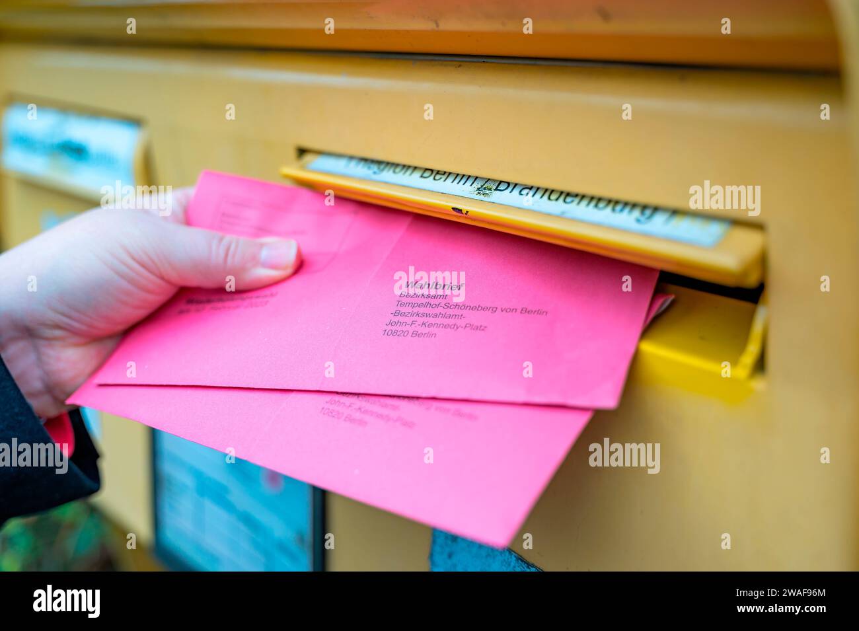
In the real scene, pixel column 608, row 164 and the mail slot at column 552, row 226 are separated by 37 mm, point to point.
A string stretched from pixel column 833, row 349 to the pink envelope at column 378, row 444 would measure 192 mm.
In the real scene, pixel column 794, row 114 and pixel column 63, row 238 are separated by 422 mm, point to point.
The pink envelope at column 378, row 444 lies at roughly 430 mm from the camera.
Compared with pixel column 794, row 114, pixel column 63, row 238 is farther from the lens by 216 mm.
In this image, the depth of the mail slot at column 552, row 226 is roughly 437 mm.
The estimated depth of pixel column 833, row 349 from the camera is 389 mm.
